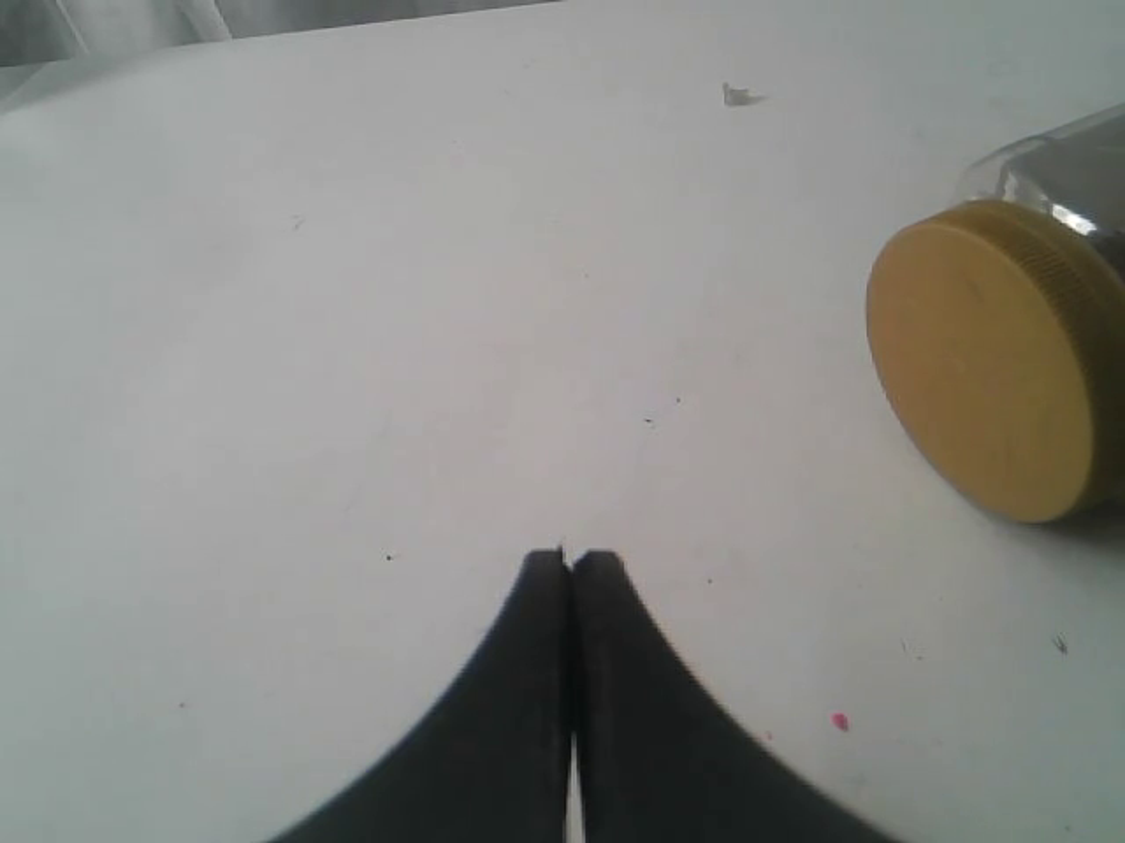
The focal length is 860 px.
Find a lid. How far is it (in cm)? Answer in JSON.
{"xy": [994, 308], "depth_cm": 22.5}
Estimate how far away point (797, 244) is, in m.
0.388
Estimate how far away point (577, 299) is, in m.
0.382
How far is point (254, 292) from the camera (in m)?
0.425
